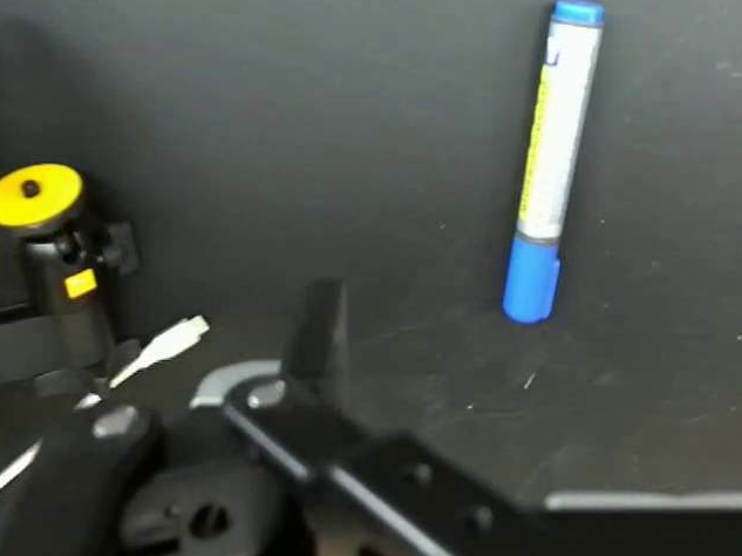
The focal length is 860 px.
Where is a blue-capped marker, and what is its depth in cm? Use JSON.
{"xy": [556, 157], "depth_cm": 32.0}
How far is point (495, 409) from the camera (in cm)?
38.6
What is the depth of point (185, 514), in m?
0.11
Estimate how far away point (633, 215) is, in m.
0.35
